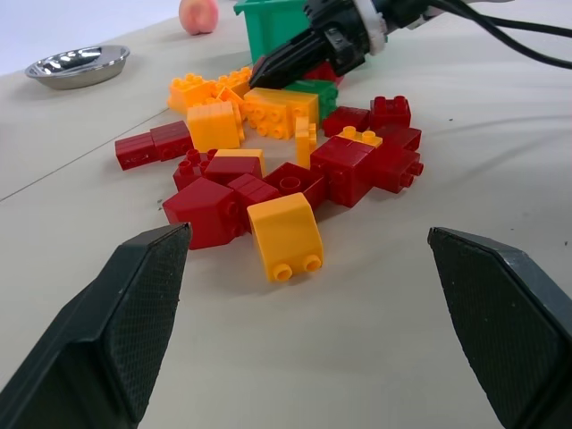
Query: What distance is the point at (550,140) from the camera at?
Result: about 25.2 cm
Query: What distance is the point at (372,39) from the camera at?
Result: about 27.1 cm
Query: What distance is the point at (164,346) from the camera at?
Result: about 8.0 cm
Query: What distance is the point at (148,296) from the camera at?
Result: about 7.1 cm
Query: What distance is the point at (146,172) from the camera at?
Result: about 27.7 cm
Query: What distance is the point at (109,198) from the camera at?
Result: about 25.6 cm
